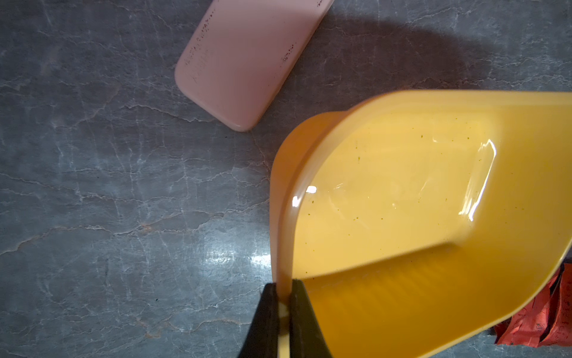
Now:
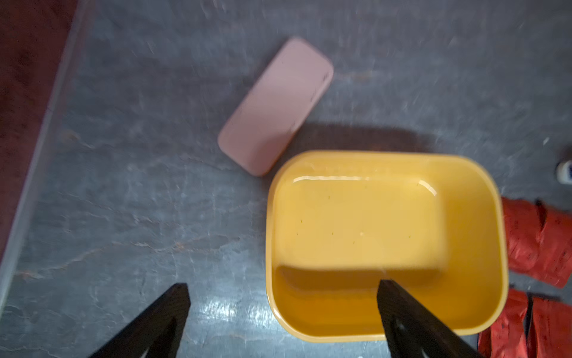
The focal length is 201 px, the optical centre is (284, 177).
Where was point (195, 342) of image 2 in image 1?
[181, 330]
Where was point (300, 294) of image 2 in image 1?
hidden
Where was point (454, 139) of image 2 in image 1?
[514, 71]
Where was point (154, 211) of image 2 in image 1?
[102, 184]
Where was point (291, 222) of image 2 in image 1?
hidden
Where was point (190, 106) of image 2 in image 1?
[129, 21]
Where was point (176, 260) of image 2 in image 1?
[144, 244]
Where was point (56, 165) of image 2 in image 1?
out of view
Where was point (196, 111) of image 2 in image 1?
[139, 30]
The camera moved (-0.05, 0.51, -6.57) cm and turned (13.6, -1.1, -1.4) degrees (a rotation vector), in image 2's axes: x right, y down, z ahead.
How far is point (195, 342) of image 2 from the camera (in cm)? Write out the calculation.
Same point in image 1: (181, 330)
Lens distortion: small, but non-square pixels can throw off triangulation
Depth ≈ 22.3 cm
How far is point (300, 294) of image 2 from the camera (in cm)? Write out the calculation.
Same point in image 1: hidden, so can't triangulate
Depth ≈ 23.5 cm
